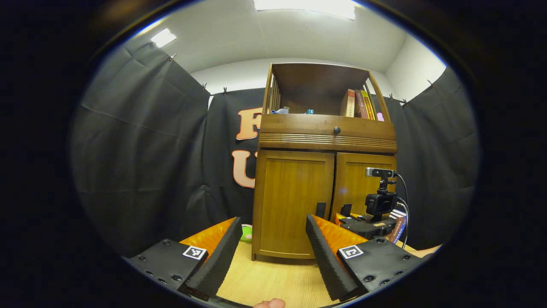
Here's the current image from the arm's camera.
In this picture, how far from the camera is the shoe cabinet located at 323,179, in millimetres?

463

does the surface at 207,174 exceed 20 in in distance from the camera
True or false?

True

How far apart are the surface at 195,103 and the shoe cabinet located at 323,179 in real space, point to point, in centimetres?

116.7

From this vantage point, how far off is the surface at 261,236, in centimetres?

47.4

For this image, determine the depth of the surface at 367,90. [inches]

23.6

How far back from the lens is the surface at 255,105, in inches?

44.4

